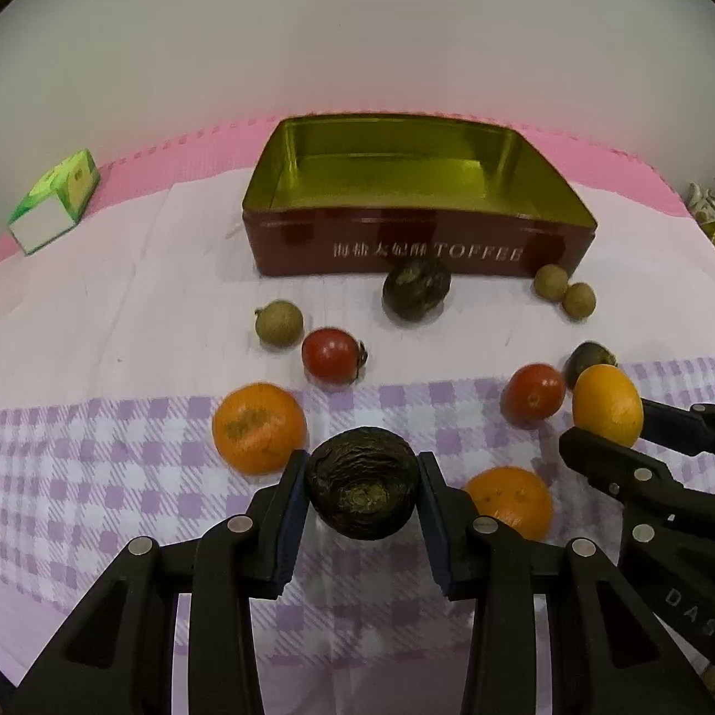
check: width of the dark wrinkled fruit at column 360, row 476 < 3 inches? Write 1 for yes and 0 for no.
1

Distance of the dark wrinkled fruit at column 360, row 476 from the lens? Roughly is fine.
~4 inches.

